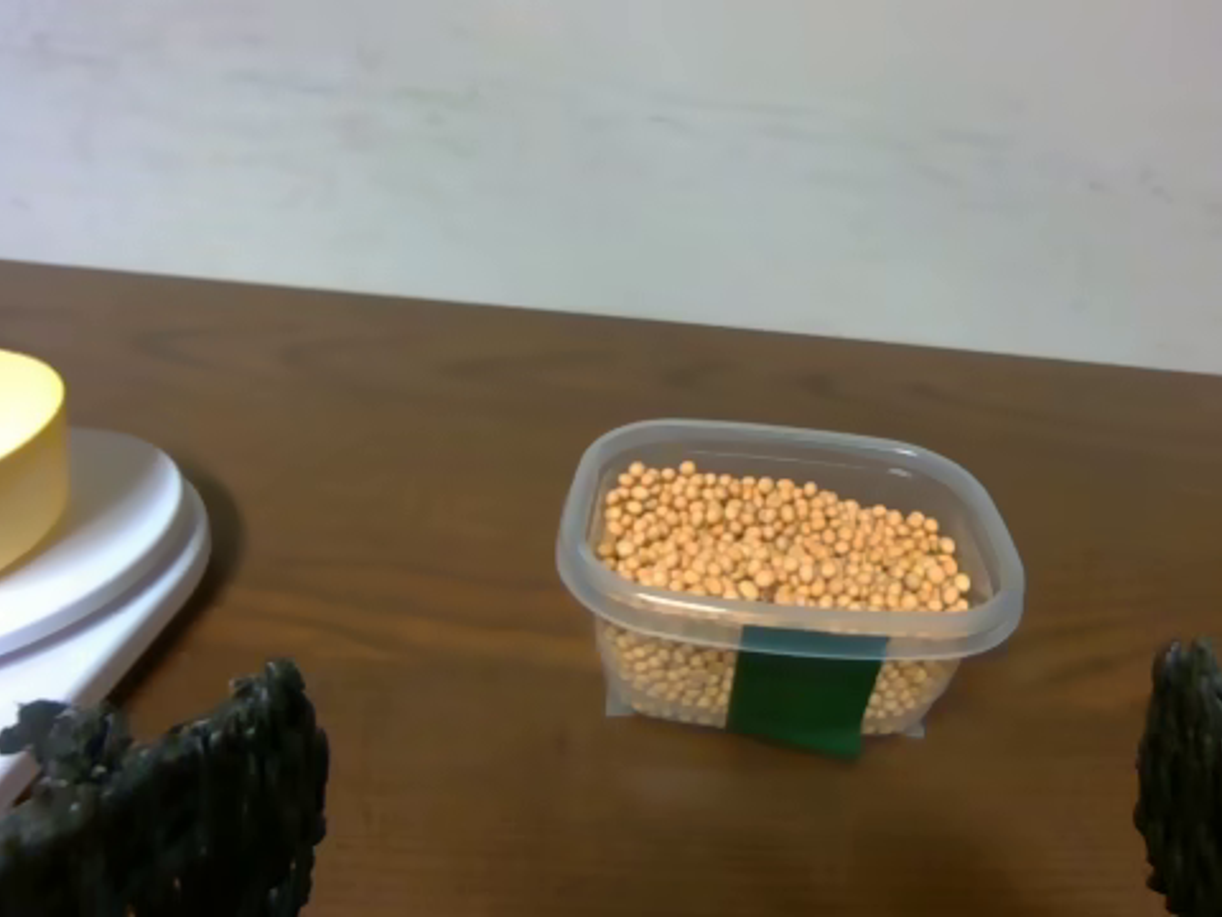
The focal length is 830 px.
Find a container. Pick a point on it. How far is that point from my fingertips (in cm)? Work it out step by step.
Where the fingertips would meet: at (713, 757), depth ≈ 9.5 cm
Container: at (686, 638), depth ≈ 25.6 cm
Forward = object depth - fingertip depth = 25.6 - 9.5 = 16.1 cm
Right of the fingertips ≈ -0.9 cm
Down from the fingertips ≈ 2.2 cm
Straight-line distance = √(forward² + right² + down²) = √(16.1² + (-0.9)² + 2.2²) = 16.3 cm
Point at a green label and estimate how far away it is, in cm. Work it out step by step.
Location: (800, 696)
Edges: (737, 668), (866, 698)
Size in the image = √((866 - 737)² + (698 - 668)²) = 132 px
True size ≈ 4.5 cm
Depth = focal length × true size / size in the image = 830 × 4.5 / 132 = 28.3 cm
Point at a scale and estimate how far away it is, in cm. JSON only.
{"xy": [42, 635], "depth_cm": 26.7}
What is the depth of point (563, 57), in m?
0.527
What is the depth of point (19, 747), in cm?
23.8
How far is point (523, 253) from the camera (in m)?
0.591
